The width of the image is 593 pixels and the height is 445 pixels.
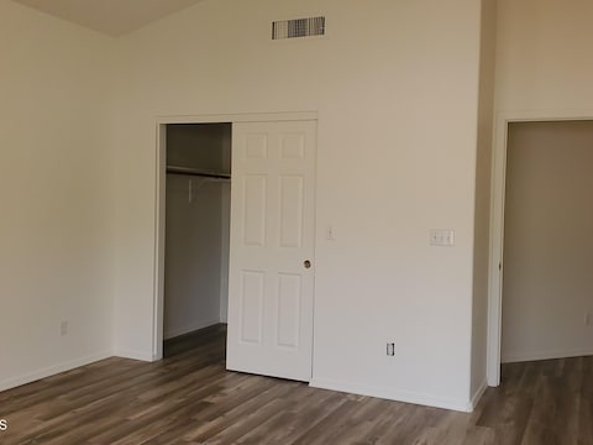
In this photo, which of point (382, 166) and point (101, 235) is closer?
point (382, 166)

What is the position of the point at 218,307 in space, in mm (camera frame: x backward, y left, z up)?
(-7058, 893, -967)

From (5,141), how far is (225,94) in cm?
167

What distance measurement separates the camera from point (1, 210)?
4.52m

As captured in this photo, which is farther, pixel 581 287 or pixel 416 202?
pixel 581 287

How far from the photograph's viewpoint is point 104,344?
5519 millimetres

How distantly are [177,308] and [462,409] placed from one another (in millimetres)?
3286

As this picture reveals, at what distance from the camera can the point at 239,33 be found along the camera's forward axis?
16.4ft

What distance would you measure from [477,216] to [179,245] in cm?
327

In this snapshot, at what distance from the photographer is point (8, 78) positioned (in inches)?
178

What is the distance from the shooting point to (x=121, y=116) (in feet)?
18.0

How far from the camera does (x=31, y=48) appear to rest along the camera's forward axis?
4712 millimetres

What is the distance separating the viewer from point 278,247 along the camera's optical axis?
4975mm

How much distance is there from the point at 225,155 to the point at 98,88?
6.57 feet

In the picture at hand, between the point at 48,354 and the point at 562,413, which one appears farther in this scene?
the point at 48,354

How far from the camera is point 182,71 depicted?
17.2ft

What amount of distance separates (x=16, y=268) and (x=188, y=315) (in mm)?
2248

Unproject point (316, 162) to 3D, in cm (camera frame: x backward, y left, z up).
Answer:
(-473, -16, 46)

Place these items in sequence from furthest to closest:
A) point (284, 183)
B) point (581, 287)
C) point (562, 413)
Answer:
point (581, 287) → point (284, 183) → point (562, 413)

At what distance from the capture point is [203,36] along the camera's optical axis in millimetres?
5120

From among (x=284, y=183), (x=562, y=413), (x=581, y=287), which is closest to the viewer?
(x=562, y=413)

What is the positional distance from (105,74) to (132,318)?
2.14 m

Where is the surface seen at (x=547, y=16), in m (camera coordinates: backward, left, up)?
(-4.63, -1.94, 1.59)
